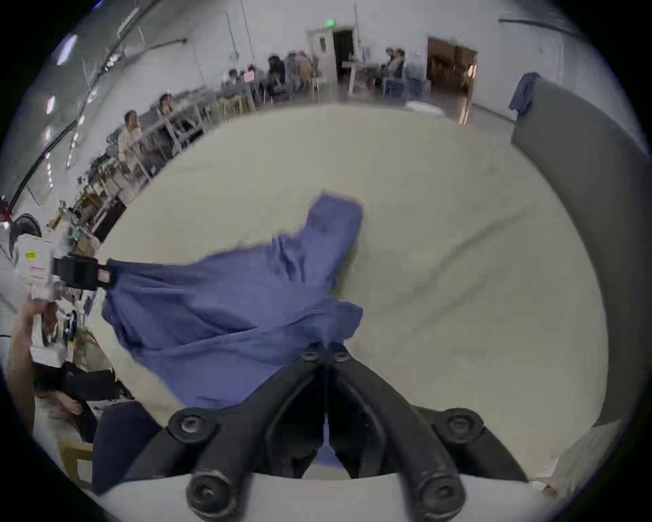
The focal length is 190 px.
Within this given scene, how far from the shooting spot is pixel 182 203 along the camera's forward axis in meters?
0.515

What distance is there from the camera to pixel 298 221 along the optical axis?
391mm

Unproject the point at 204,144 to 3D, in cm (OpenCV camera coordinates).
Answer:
(-73.6, -70.6, 87.4)

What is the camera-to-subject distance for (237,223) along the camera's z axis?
1.355 feet

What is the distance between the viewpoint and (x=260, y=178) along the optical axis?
1.659ft

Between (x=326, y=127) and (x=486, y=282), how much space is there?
2.594 ft

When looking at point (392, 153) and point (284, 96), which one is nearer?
point (392, 153)

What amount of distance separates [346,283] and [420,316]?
0.128 m

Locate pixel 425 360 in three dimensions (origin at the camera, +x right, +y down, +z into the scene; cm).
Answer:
(14.1, 14.0, 22.7)

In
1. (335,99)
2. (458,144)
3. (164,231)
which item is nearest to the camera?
(164,231)

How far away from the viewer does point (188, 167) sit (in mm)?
697

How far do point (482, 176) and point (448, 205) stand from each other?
0.252 metres

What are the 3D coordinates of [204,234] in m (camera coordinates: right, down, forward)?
(-0.299, -0.066, 0.411)

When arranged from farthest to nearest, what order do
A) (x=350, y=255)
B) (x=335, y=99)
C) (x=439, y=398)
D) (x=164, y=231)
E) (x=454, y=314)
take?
(x=335, y=99) > (x=164, y=231) > (x=350, y=255) > (x=454, y=314) > (x=439, y=398)

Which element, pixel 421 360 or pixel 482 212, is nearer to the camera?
pixel 421 360

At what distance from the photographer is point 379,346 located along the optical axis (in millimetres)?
249

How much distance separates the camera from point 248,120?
1.003 metres

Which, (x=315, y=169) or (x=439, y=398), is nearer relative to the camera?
(x=439, y=398)

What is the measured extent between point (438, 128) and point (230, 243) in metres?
0.977

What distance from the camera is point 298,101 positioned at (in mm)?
3256

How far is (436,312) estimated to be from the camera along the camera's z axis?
260 millimetres

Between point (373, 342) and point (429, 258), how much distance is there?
0.175 meters

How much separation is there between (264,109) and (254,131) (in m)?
3.784
